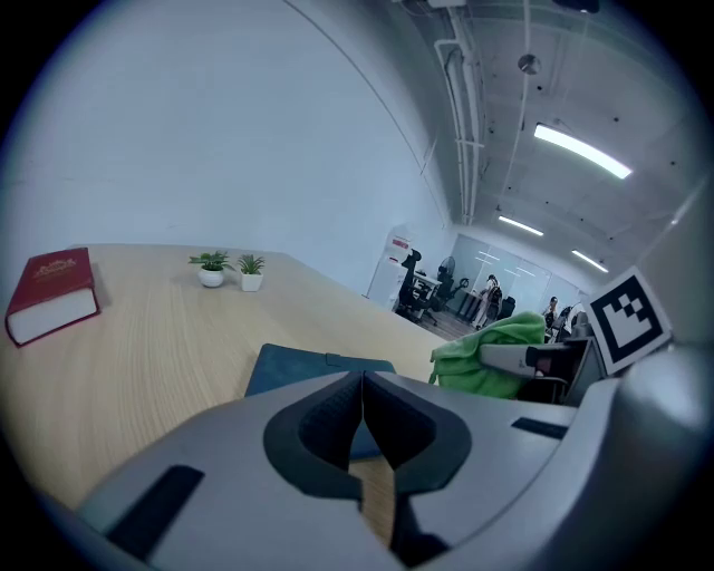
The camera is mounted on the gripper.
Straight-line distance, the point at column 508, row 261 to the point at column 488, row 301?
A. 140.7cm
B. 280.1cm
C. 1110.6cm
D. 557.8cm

A.

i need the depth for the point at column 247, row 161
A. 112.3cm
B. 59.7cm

B.

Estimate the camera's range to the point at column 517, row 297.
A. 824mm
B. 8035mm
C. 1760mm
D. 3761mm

D.

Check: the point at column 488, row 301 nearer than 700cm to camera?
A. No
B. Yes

B.

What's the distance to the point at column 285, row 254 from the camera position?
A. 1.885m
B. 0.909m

B.

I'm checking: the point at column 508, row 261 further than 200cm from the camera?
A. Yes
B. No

A.

